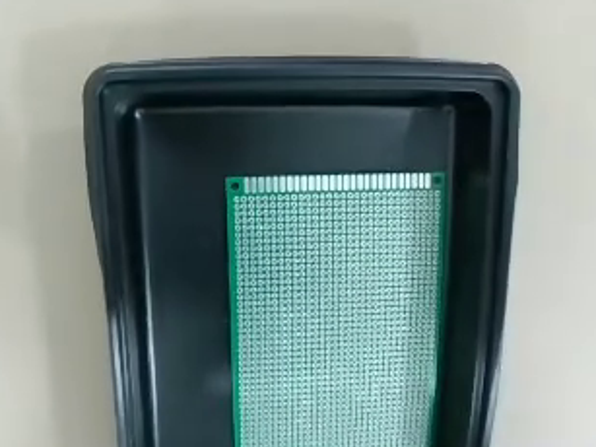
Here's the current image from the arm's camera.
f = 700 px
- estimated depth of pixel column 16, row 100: 0.223 m
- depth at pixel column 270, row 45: 0.235 m
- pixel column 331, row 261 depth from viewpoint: 0.250 m
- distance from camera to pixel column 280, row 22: 0.234 m
